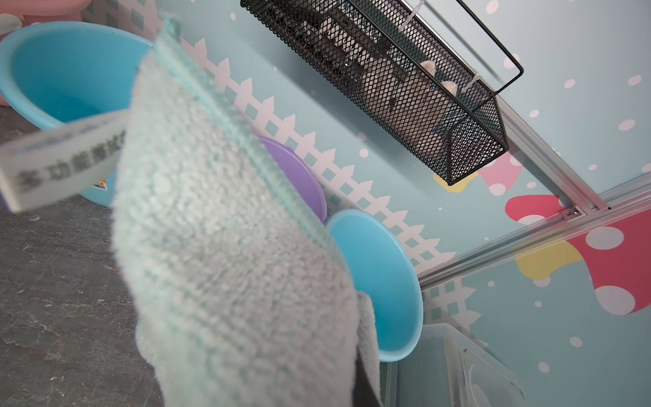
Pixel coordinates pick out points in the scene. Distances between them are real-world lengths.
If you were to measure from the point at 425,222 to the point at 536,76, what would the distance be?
355mm

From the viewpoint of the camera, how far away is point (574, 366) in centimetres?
37.7

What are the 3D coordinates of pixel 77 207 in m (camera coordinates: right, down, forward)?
(-0.380, 0.013, 0.355)

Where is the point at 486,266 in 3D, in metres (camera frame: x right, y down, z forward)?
(0.436, 0.166, 0.601)

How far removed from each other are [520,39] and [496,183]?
26.0 centimetres

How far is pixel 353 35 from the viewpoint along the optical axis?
30.2 cm

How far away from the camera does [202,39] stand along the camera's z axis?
0.526 meters

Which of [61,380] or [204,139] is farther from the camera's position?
[61,380]

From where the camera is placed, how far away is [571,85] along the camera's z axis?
0.375 metres

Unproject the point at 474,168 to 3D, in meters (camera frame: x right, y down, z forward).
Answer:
(0.210, -0.039, 0.311)

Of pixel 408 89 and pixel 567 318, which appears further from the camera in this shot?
pixel 567 318

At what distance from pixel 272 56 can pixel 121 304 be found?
50.2 cm

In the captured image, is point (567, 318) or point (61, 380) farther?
point (567, 318)

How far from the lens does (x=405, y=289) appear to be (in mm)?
436

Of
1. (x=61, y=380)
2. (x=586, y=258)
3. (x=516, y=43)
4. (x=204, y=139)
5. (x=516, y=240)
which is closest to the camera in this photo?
(x=204, y=139)

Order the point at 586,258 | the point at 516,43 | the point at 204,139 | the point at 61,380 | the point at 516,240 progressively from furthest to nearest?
the point at 516,240, the point at 586,258, the point at 516,43, the point at 61,380, the point at 204,139

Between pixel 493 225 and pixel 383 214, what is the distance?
265mm

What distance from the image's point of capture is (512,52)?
37.5cm

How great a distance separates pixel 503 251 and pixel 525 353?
0.678 feet

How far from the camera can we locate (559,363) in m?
0.394

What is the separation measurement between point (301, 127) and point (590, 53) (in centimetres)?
51.8

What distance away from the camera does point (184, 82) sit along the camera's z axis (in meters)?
0.052

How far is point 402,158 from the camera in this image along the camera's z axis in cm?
54.1
